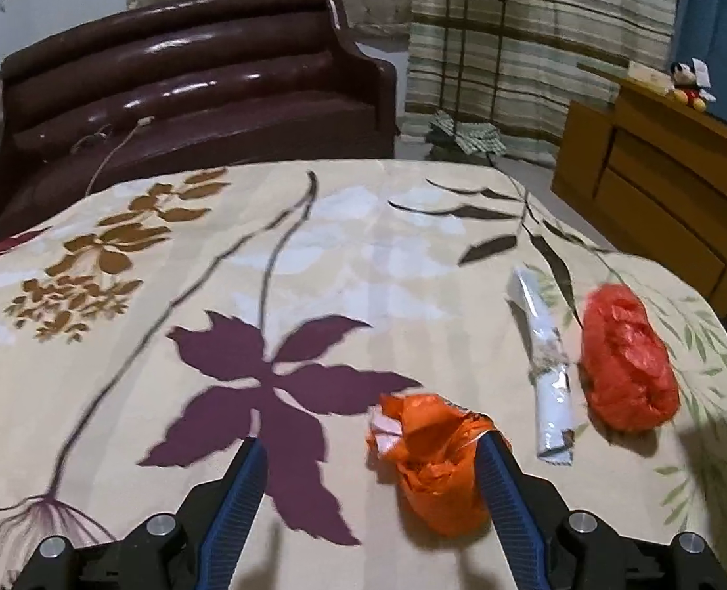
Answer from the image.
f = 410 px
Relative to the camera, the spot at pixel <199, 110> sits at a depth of 1.7 metres.
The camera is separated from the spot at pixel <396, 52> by 2.0 metres.
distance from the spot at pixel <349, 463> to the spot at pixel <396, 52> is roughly 2.4 metres
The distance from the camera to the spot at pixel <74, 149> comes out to 1.4 metres.
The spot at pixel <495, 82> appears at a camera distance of 1.8 metres.
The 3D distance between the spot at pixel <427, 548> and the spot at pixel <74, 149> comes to 2.0 metres.
